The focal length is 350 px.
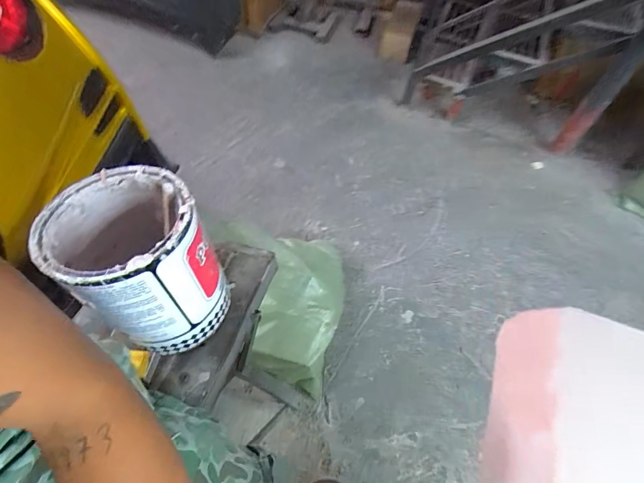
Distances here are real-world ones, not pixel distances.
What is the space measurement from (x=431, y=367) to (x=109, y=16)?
2.75 meters

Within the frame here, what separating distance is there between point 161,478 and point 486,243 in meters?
1.47

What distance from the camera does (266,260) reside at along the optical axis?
58.8 centimetres

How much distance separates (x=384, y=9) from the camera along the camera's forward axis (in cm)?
240.0

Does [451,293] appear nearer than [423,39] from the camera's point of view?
Yes

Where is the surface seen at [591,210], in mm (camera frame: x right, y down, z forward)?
(1204, -140, 1560)

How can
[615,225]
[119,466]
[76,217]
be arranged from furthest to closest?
[615,225] → [76,217] → [119,466]

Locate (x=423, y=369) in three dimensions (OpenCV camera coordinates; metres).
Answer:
(0.337, 0.424, 1.159)

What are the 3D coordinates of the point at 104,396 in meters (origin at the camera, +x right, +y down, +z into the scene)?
(-0.169, 0.121, 0.272)

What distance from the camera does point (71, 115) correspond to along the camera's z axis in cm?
94.5

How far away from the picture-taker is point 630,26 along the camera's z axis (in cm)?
139.5

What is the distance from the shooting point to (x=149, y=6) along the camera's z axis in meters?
2.14

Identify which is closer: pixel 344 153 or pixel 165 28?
pixel 344 153

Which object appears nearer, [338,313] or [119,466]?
[119,466]

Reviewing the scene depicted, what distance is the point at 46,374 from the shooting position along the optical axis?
238 millimetres

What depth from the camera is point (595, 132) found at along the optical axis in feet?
6.03

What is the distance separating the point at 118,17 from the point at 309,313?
7.815 feet

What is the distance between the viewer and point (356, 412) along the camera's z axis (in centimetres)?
108.9

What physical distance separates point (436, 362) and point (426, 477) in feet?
1.08

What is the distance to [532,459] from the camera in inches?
11.75

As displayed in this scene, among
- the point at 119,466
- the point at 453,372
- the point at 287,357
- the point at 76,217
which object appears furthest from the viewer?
the point at 453,372

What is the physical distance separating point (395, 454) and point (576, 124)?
1.66 m

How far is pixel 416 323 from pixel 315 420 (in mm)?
481
